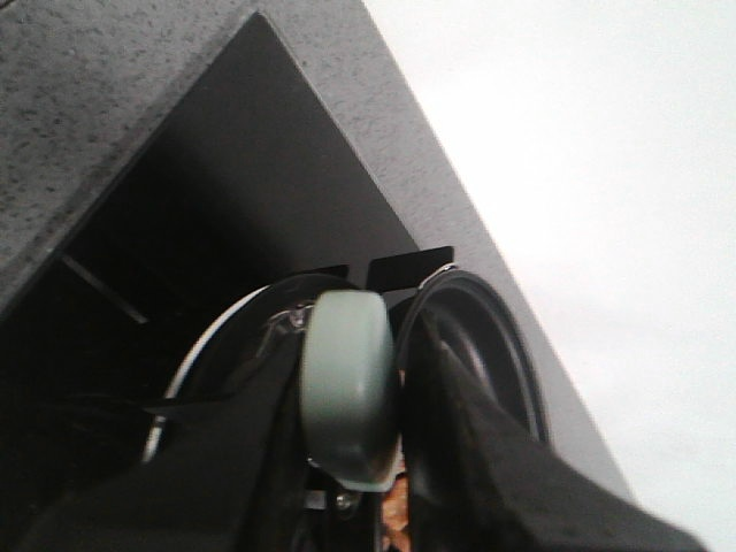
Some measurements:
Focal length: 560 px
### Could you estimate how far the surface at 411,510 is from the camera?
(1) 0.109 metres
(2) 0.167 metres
1

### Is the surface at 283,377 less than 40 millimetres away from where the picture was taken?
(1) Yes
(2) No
2

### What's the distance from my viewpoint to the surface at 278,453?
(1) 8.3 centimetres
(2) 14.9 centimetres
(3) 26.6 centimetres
1

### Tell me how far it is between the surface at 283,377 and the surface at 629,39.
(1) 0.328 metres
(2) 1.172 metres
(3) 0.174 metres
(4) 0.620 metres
1

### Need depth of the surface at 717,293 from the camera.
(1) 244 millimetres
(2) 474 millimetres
2

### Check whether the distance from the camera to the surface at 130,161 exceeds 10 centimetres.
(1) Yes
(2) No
1

